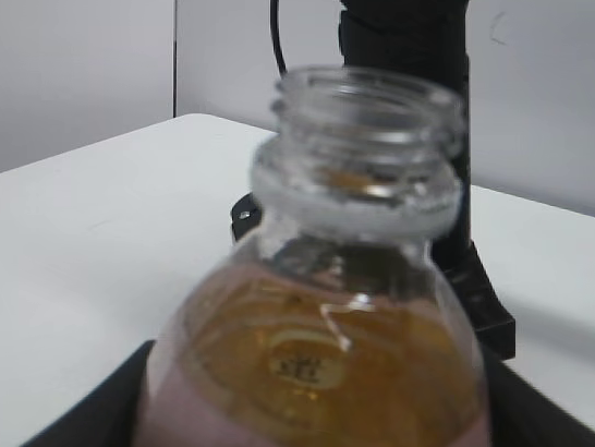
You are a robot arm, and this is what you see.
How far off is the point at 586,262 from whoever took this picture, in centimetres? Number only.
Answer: 50
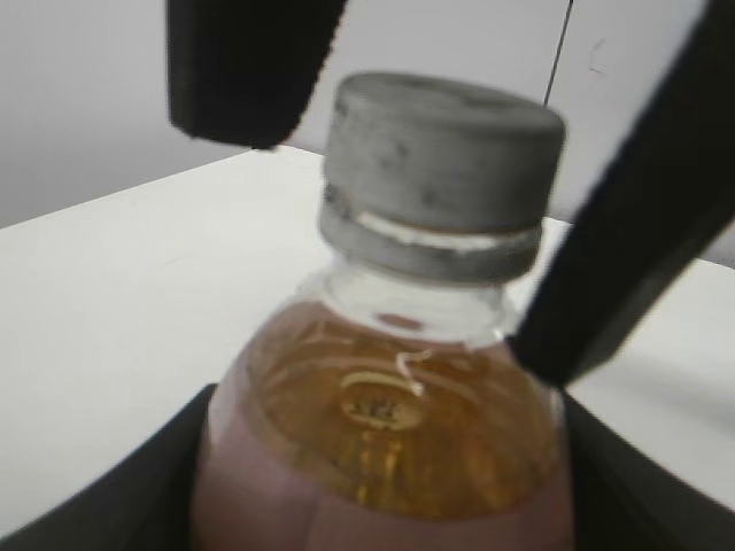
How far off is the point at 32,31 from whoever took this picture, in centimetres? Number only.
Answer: 56
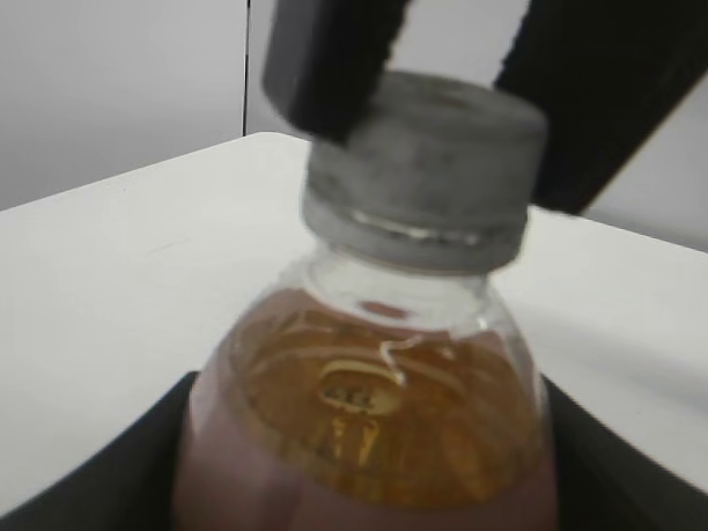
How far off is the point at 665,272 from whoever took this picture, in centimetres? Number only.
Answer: 54
